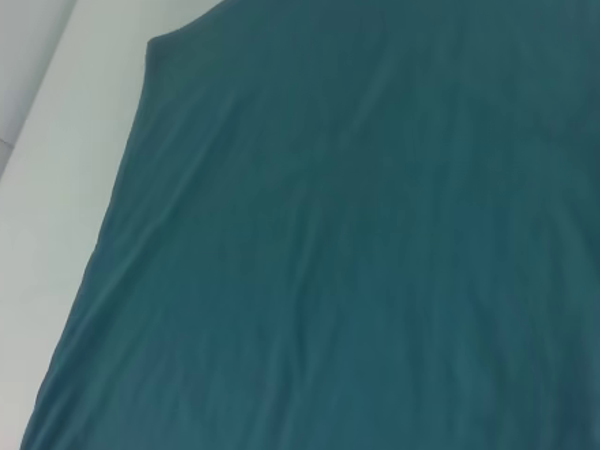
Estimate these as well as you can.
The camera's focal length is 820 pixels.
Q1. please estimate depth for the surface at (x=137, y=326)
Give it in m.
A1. The depth is 0.576 metres.

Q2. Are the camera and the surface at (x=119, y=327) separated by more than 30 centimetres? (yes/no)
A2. yes

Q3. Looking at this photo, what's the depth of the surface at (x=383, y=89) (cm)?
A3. It's about 51.1 centimetres away.

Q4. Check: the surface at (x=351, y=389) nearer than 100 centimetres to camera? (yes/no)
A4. yes

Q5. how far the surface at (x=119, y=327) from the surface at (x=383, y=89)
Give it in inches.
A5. Around 9.9 inches, point to point.

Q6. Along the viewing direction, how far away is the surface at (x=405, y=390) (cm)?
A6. About 38.8 centimetres.

